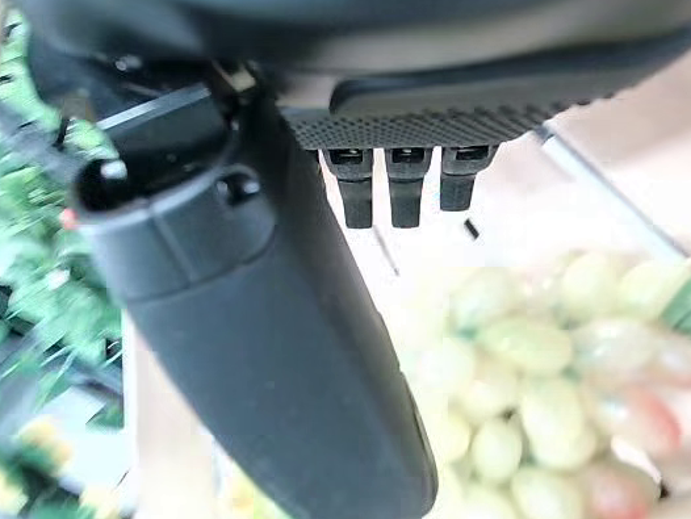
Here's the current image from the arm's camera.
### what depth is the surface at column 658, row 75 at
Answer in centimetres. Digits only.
20.2

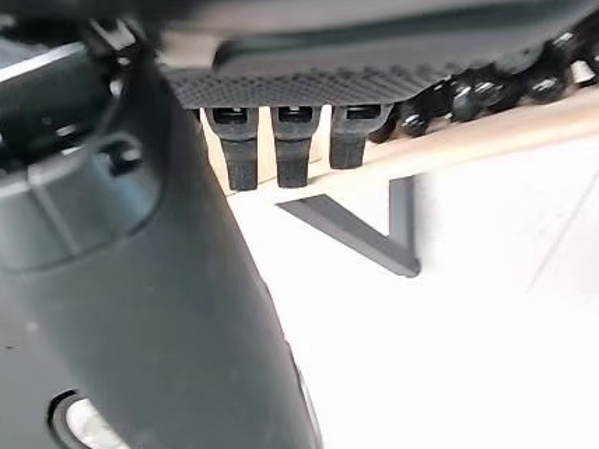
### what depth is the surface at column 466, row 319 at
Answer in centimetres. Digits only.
51.3

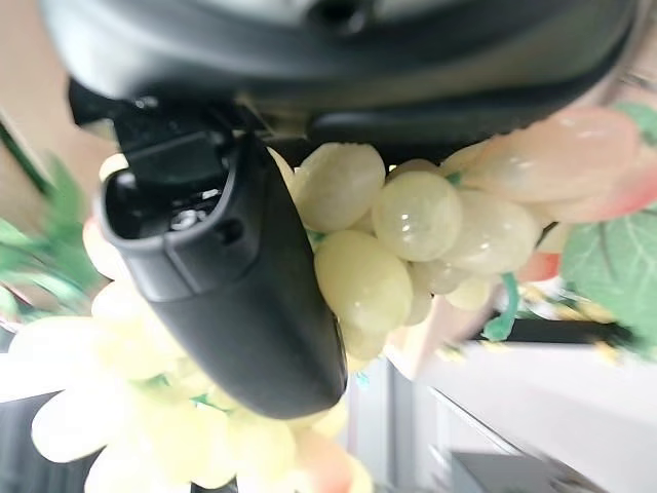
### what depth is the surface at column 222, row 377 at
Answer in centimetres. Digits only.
6.8

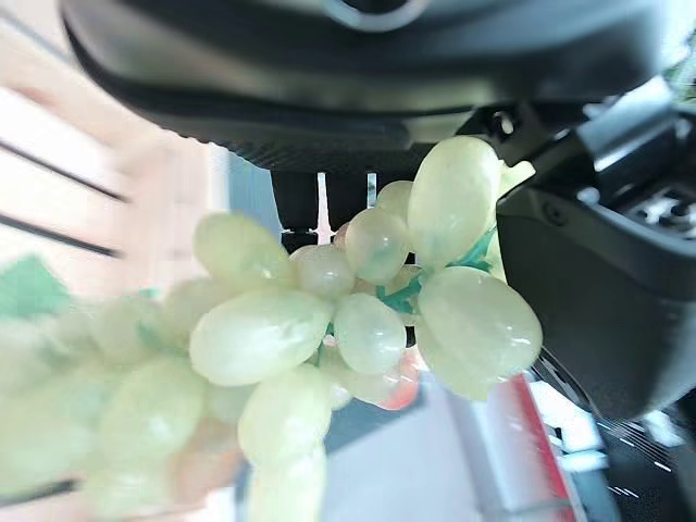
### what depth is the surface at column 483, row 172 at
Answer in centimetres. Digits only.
7.2

